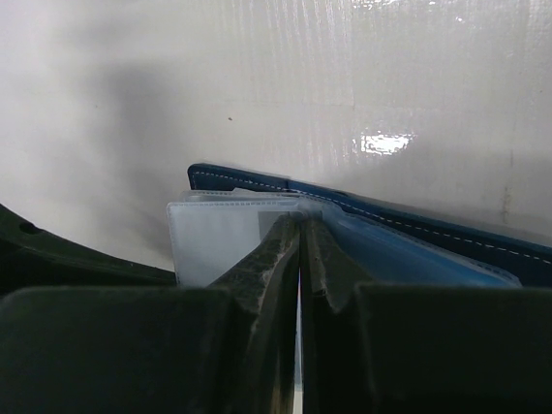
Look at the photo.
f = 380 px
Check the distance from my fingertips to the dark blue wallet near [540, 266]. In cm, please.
8.1cm.
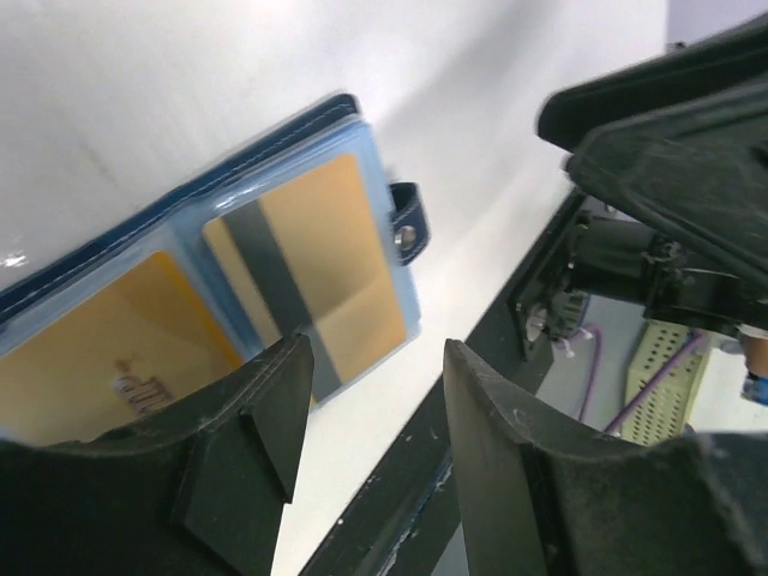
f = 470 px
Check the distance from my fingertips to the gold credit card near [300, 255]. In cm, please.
3.9cm.
